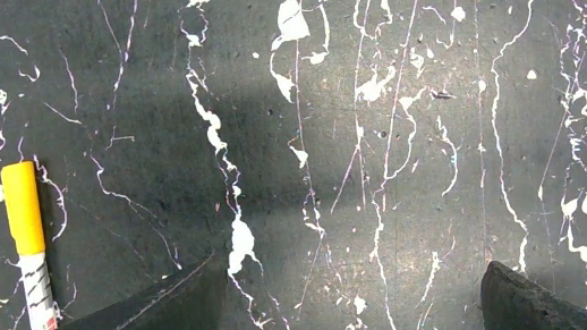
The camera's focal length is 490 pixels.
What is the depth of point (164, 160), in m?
0.229
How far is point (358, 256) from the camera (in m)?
0.251
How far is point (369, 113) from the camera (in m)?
0.238
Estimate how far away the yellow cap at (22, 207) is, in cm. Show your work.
True size: about 4.1 cm
Opposite edges: (16, 163), (29, 254)
Size in the image = sqrt((29 - 16)^2 + (254 - 163)^2) = 92 px
Distance from the camera = focal length * true size / size in the image = 490 * 4.1 / 92 = 21.8 cm
